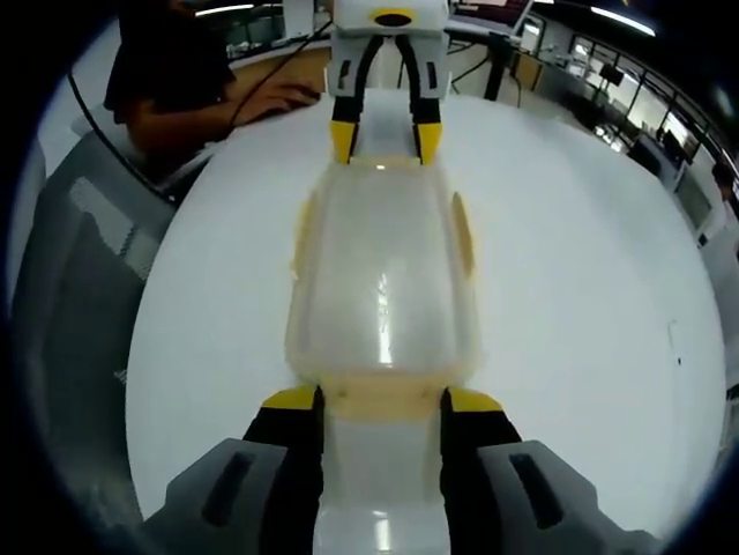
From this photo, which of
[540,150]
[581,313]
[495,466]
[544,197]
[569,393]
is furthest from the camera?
[540,150]

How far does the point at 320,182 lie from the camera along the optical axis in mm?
194

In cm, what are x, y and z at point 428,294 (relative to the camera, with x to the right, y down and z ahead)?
(2.9, 0.8, 14.3)

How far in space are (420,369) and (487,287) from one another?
0.233ft

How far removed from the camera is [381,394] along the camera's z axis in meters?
0.114

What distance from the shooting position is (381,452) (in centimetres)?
10.5

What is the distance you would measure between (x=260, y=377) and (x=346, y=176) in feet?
0.546

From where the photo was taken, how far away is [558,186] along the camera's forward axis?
0.690ft

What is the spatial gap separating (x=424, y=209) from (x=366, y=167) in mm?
69

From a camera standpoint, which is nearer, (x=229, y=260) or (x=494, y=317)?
(x=494, y=317)

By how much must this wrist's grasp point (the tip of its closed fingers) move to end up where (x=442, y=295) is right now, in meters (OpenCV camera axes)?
(0.026, -0.047, 0.015)

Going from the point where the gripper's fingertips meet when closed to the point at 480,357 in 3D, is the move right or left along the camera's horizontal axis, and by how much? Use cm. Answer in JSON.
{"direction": "right", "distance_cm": 4.7}

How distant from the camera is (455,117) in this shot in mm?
274

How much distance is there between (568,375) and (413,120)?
0.225 meters

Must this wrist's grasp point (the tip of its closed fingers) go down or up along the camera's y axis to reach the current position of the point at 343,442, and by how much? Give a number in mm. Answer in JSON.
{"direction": "down", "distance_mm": 29}

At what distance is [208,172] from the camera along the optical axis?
223mm

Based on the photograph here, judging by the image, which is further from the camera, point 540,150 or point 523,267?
point 540,150

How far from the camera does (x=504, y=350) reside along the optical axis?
130mm

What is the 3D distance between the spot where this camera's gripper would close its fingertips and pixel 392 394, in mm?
15

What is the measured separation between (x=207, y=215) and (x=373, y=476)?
0.248 m

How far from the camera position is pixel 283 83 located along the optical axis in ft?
0.840

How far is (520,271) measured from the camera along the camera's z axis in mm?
157

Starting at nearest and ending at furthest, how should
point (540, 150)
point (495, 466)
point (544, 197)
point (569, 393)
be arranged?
point (495, 466), point (569, 393), point (544, 197), point (540, 150)

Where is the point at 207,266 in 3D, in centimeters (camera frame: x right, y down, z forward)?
(-13.7, -1.2, 15.9)

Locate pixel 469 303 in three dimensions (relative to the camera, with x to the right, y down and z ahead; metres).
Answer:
(0.054, 0.013, 0.141)

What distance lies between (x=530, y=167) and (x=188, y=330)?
0.367m

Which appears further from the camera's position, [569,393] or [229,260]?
[229,260]
